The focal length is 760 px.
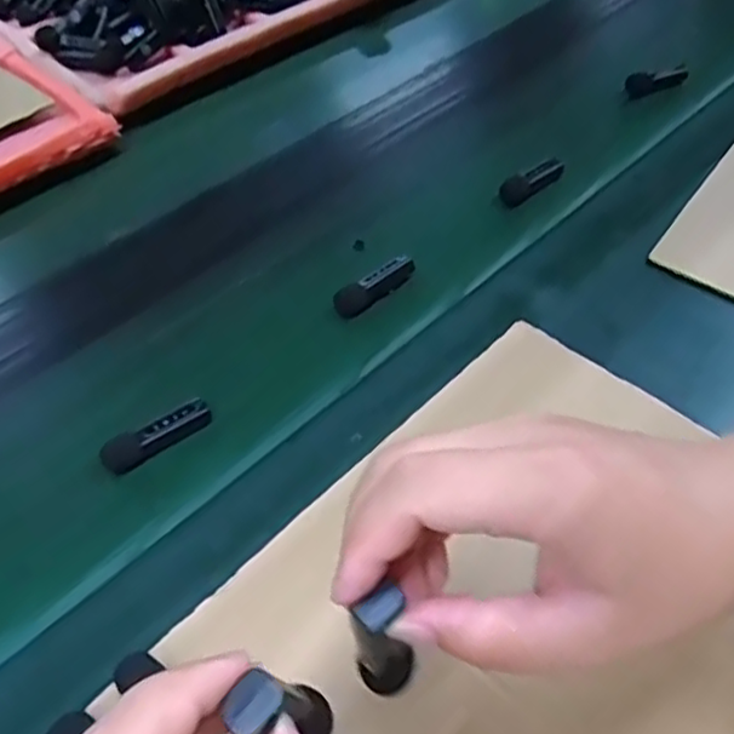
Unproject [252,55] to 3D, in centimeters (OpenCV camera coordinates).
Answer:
(-11.4, -30.9, 75.5)

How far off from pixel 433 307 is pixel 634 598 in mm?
332

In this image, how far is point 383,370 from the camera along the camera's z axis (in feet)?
1.618

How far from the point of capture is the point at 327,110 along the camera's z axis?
82.4 centimetres

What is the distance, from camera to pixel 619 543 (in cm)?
20.3

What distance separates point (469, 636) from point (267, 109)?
0.681m

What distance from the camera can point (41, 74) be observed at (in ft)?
2.266

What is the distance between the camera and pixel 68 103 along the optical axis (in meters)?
0.665

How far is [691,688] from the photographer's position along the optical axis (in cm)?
32.0

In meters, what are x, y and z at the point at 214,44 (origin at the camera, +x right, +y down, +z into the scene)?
(-0.148, -0.314, 0.740)

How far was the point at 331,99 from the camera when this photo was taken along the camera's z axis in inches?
32.58

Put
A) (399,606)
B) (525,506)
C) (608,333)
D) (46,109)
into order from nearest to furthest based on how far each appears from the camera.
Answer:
(525,506)
(399,606)
(608,333)
(46,109)

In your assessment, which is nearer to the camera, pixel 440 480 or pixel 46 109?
pixel 440 480

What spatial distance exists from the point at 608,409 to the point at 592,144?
0.641m

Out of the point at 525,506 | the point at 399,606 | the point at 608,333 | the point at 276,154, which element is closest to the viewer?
the point at 525,506

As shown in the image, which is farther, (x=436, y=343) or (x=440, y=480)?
(x=436, y=343)

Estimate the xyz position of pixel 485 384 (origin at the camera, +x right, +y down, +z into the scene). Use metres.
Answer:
(0.067, 0.010, 0.434)

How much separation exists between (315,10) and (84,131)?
0.295 meters

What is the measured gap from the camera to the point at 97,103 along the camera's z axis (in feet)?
2.201

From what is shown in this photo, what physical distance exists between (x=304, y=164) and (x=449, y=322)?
0.380m

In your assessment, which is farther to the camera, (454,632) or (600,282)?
(600,282)

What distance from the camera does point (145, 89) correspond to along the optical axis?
69.5 centimetres

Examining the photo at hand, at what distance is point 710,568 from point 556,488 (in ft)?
0.164
